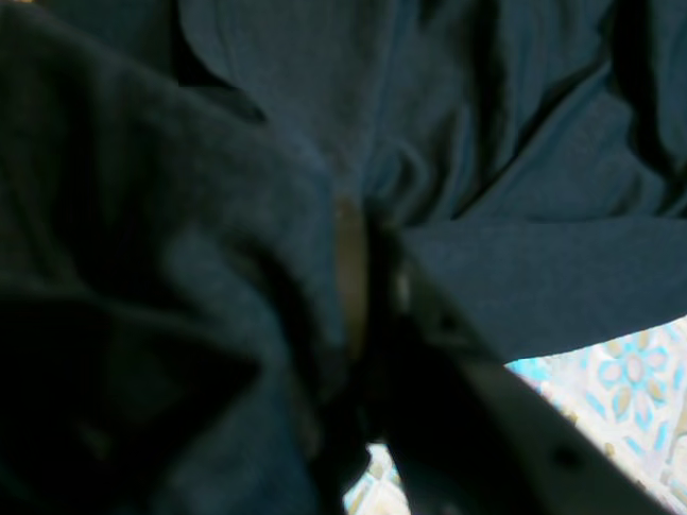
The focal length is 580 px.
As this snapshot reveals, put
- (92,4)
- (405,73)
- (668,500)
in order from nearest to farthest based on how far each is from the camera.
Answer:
(92,4) → (405,73) → (668,500)

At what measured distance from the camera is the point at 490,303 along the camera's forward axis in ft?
0.839

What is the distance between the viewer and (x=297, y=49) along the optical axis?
249mm

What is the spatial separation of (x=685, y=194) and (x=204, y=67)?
0.955ft

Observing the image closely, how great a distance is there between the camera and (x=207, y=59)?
23.0 cm

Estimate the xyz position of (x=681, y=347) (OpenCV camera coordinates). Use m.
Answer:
(0.210, 0.056, 0.364)

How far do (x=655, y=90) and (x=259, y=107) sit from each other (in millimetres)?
243

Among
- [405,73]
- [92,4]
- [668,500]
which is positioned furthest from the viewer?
[668,500]

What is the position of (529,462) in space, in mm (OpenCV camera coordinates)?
(21, 23, 64)

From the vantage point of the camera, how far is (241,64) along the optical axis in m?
0.236

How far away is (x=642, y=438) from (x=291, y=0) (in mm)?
302

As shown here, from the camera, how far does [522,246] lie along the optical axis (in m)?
0.288

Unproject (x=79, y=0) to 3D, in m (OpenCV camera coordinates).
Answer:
(-0.097, -0.094, 0.210)

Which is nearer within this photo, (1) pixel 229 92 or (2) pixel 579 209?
(1) pixel 229 92

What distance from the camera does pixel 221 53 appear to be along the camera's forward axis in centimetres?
23.3

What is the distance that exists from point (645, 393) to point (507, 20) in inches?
8.84

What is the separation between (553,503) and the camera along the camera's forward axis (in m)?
0.059

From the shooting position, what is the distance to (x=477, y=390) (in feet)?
0.249

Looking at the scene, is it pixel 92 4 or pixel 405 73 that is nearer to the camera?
pixel 92 4

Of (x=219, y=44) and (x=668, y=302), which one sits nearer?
(x=219, y=44)

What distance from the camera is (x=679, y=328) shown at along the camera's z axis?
0.366m

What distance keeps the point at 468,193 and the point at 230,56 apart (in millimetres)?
127
